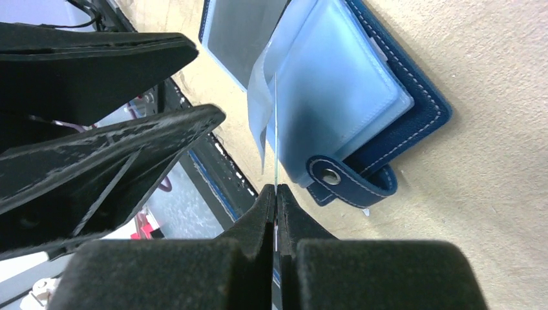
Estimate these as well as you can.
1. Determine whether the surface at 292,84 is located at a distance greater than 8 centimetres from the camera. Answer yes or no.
yes
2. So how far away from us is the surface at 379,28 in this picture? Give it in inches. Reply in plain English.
Seen from the camera, the surface at 379,28 lies at a depth of 4.6 inches.
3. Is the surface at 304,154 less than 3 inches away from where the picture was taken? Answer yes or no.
no
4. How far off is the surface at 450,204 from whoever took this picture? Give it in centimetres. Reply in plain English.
Seen from the camera, the surface at 450,204 lies at a depth of 12.9 centimetres.
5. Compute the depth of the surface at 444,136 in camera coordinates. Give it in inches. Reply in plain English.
From the viewpoint of this photo, the surface at 444,136 is 4.7 inches away.
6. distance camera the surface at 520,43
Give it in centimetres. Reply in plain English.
From where the picture was taken, the surface at 520,43 is about 9.1 centimetres away.
